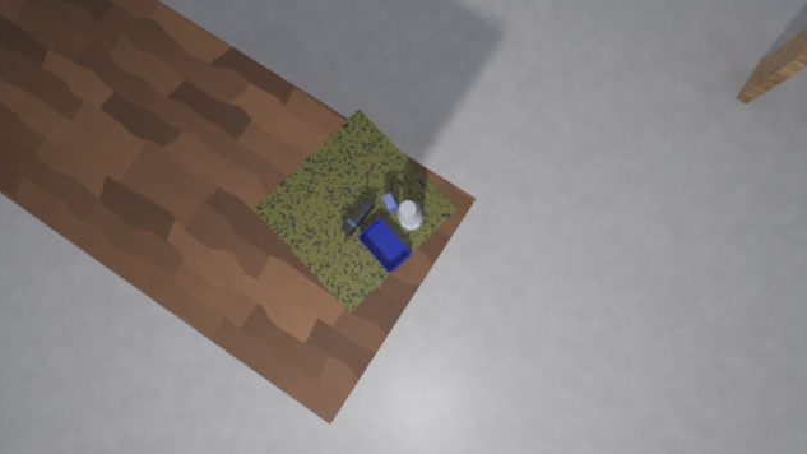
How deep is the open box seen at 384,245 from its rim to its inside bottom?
0.027 m
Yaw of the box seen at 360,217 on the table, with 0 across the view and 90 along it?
50°
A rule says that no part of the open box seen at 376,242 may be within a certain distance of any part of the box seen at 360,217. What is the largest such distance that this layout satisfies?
0.017 m
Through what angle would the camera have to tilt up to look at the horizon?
82°
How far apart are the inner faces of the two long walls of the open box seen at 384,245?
0.058 m
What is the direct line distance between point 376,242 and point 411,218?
0.147 m
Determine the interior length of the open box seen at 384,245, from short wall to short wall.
0.096 m
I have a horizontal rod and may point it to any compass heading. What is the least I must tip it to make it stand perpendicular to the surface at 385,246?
90°
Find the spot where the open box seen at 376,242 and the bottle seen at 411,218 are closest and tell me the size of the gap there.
0.024 m
